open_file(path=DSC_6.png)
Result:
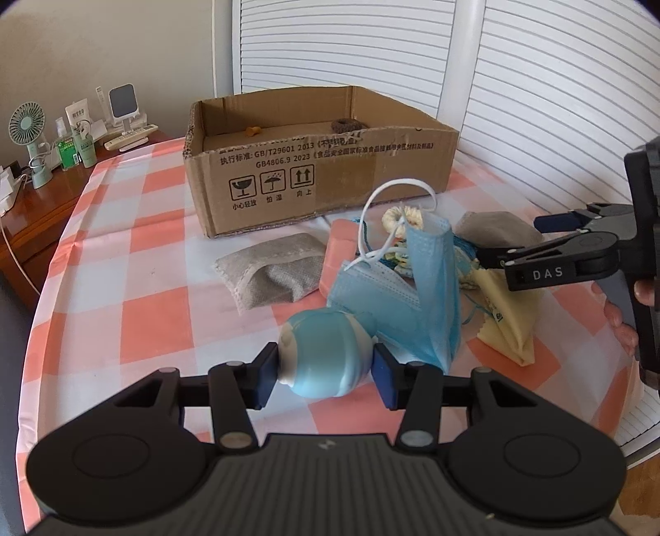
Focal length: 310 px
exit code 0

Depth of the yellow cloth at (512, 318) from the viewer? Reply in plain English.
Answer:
The z-distance from the camera to the yellow cloth at (512, 318) is 0.172 metres.
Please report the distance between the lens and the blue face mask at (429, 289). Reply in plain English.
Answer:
From the viewpoint of this photo, the blue face mask at (429, 289) is 0.137 metres away.
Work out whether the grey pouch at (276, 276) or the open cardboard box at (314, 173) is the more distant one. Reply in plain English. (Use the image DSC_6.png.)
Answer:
Of the pair the grey pouch at (276, 276) and the open cardboard box at (314, 173), the one farther out is the open cardboard box.
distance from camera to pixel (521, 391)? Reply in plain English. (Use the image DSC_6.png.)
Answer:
The estimated depth of pixel (521, 391) from the camera is 0.074 metres.
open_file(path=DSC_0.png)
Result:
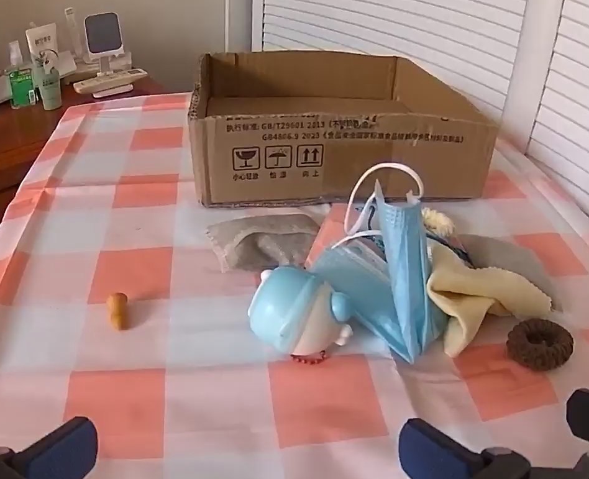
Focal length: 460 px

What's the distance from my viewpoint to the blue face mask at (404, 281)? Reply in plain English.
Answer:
By my estimate, the blue face mask at (404, 281) is 0.230 metres from the camera.
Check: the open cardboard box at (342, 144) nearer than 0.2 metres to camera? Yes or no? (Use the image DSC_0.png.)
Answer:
No
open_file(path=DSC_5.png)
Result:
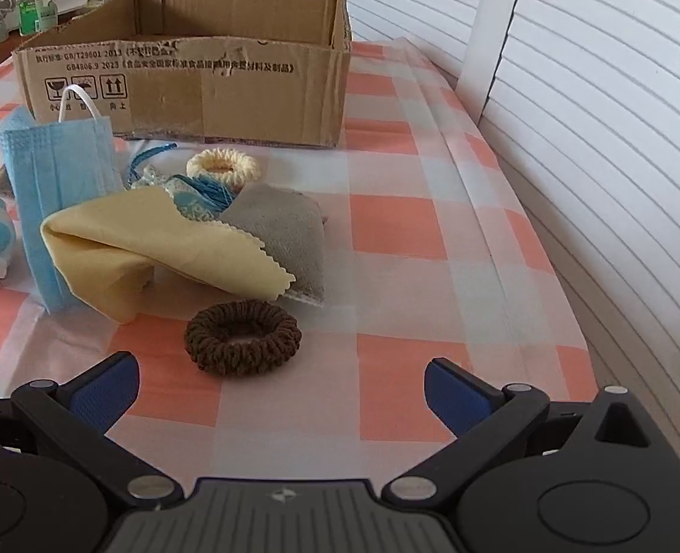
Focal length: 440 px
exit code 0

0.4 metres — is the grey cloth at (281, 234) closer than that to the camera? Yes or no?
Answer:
Yes
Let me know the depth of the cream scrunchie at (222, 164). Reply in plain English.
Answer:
The range from the camera to the cream scrunchie at (222, 164) is 0.286 metres.
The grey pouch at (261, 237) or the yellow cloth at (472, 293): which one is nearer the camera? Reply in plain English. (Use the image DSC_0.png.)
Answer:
Comparing the grey pouch at (261, 237) with the yellow cloth at (472, 293), the nearer to the camera is the yellow cloth.
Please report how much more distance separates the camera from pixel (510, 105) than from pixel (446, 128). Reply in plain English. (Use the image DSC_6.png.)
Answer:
Seen from the camera, pixel (510, 105) lies further off than pixel (446, 128) by about 0.095 metres.
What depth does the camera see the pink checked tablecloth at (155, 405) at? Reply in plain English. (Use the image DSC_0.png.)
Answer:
The range from the camera to the pink checked tablecloth at (155, 405) is 0.220 metres.
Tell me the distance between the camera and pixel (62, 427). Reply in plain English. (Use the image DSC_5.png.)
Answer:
Looking through the camera, pixel (62, 427) is about 0.065 metres away.
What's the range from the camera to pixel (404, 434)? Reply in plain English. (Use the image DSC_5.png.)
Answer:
The camera sees pixel (404, 434) at a depth of 0.172 metres.
